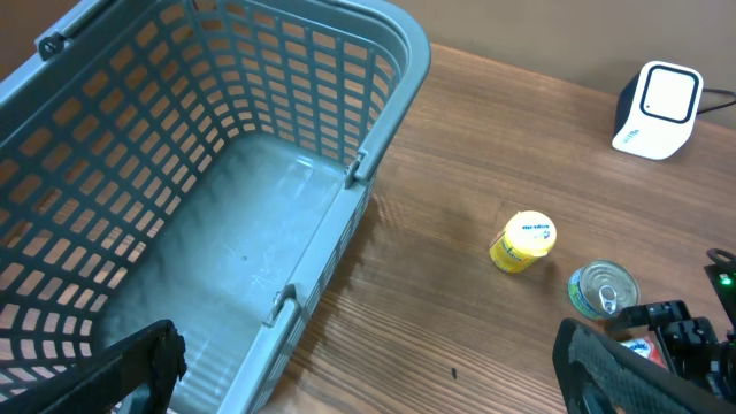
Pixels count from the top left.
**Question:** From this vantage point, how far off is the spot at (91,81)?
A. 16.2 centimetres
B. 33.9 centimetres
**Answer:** B

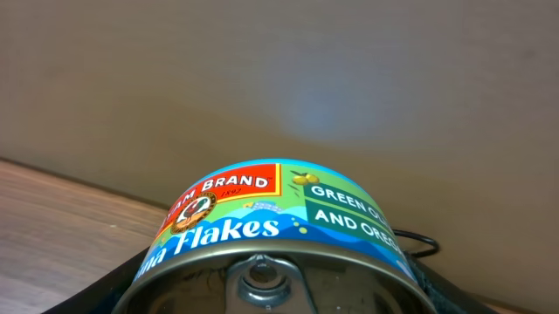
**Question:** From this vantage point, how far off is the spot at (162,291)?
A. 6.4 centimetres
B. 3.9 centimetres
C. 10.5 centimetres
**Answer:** A

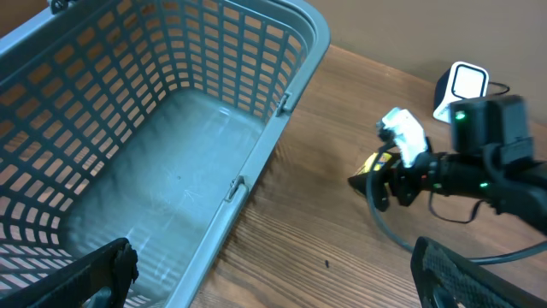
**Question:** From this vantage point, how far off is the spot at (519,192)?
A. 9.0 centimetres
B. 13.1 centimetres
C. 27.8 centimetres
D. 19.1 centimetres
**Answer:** C

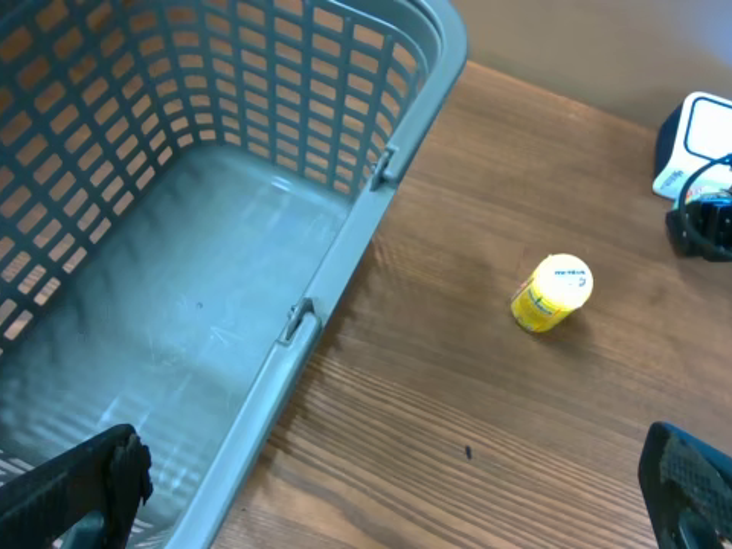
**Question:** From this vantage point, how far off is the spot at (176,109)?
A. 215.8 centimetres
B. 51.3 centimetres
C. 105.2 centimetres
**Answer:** B

